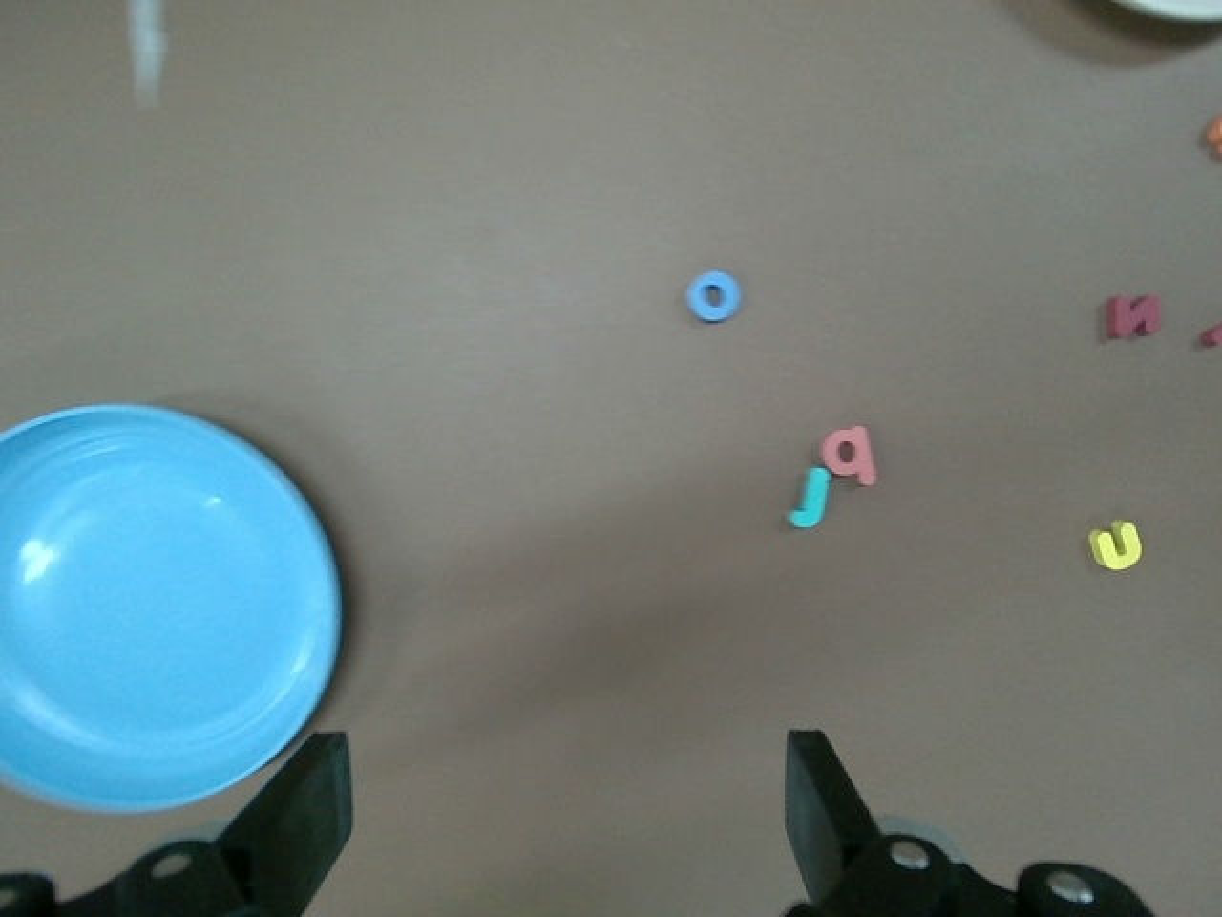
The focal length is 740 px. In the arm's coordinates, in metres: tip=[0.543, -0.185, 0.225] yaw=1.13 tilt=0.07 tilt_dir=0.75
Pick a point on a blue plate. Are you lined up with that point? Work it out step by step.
Blue plate: pixel (155, 612)
Where the gripper would land: (570, 536)
Error right in the picture: about -0.210 m
Error up in the picture: about -0.029 m
Picture right, in the arm's axes = (cos(yaw), sin(yaw)) = (cos(1.13), sin(1.13)) = (0.427, 0.904)
Picture up, in the arm's axes = (-sin(yaw), cos(yaw)) = (-0.904, 0.427)
Move = error right * picture right + error up * picture up = -0.210 * (0.427, 0.904) + (-0.029) * (-0.904, 0.427) = (-0.063, -0.202) m
New position = tip + move = (0.543, -0.185) + (-0.063, -0.202) = (0.480, -0.387) m
Distance to move = sqrt((-0.063)^2 + (-0.202)^2) = 0.212 m
Lined up (within 0.02 m)? 0.212 >= 0.02, so no
